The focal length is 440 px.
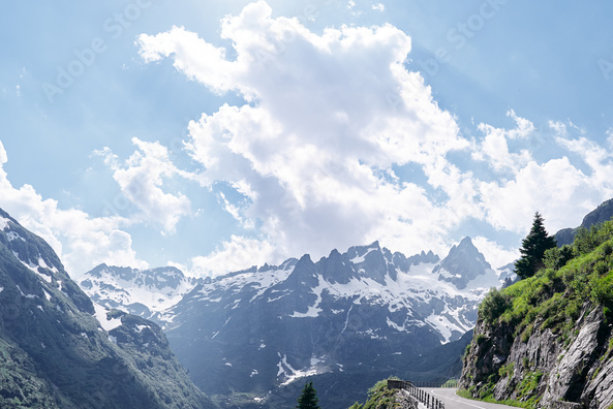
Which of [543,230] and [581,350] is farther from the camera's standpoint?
[543,230]

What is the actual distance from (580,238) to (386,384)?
30.0 m

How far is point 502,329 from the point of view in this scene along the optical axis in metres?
41.5

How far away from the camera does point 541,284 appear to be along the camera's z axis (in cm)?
3893

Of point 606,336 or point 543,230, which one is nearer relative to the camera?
point 606,336

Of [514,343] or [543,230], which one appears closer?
[514,343]

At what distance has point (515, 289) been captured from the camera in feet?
155

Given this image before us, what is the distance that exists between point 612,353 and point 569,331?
25.0ft

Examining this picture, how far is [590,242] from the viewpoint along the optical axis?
38.4m

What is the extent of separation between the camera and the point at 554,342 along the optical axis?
95.7 ft

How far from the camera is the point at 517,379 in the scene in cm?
3324

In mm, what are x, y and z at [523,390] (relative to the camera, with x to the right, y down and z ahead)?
(16819, 14307, 30632)

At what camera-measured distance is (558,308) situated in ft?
105

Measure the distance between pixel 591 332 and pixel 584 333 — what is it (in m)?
0.86

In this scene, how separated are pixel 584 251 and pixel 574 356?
18.7 m

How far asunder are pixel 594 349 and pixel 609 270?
22.9 ft

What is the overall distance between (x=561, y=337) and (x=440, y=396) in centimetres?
1995

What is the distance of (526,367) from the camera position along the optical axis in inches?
1276

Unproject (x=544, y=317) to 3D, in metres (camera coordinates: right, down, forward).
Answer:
(20.23, 9.55, 33.59)

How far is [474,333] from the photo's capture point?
51.8 metres

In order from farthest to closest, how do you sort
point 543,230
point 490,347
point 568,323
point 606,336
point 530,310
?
point 543,230, point 490,347, point 530,310, point 568,323, point 606,336

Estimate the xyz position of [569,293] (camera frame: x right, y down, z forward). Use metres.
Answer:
(21.73, 7.35, 32.45)

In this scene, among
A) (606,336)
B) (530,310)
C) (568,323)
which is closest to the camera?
(606,336)
